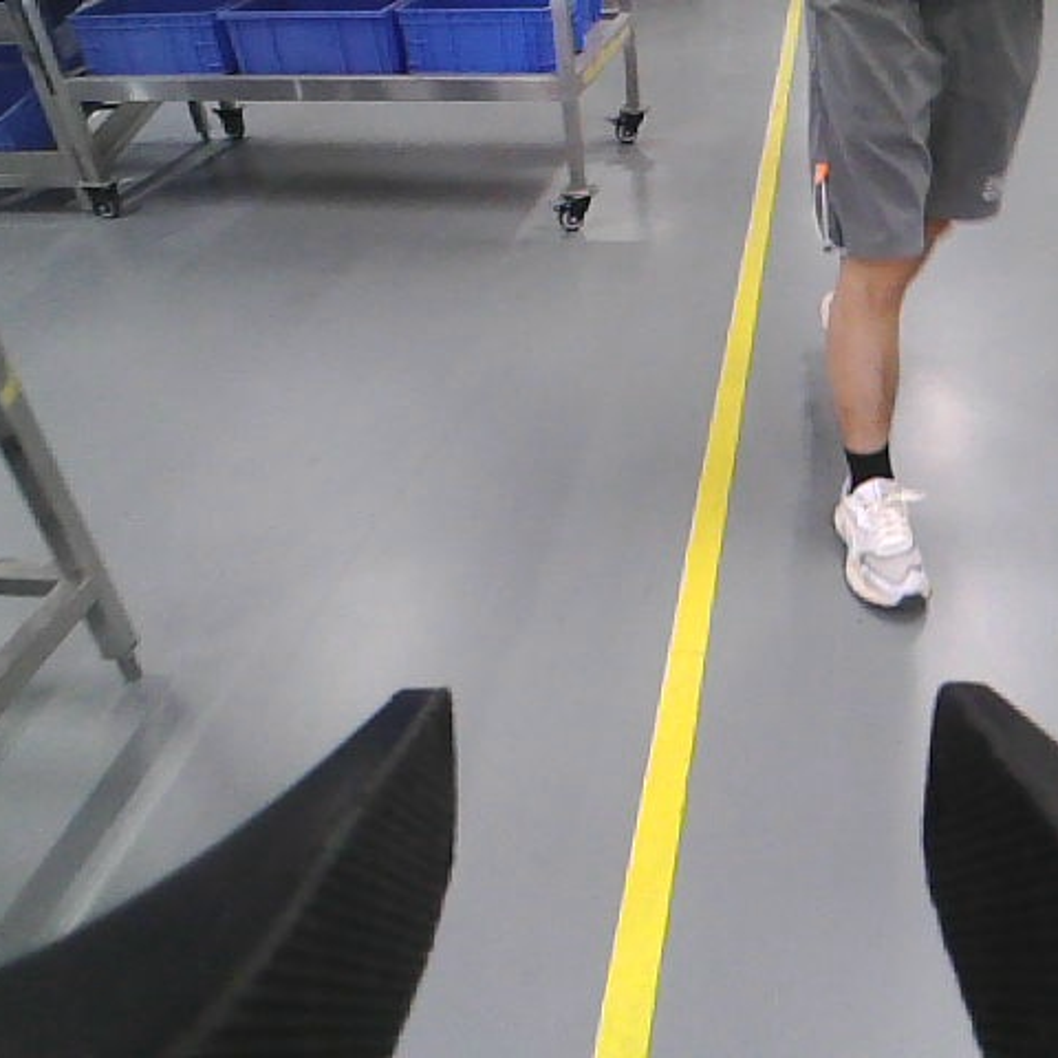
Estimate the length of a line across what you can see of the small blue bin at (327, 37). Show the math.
Real size ≈ 45.8 cm
Edge pixels: (232, 37), (397, 37)
Size in pixels = 397 − 232 = 165 px
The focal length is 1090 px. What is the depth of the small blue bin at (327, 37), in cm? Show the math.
Distance from the camera = focal length × real size / size in pixels = 1090 × 45.8 / 165 = 302.6 cm
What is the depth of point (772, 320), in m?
2.492
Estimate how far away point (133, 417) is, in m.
2.247
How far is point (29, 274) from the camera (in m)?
2.894
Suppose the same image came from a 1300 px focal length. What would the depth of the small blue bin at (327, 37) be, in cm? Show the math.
Distance from the camera = focal length × real size / size in pixels = 1300 × 45.8 / 165 = 360.8 cm
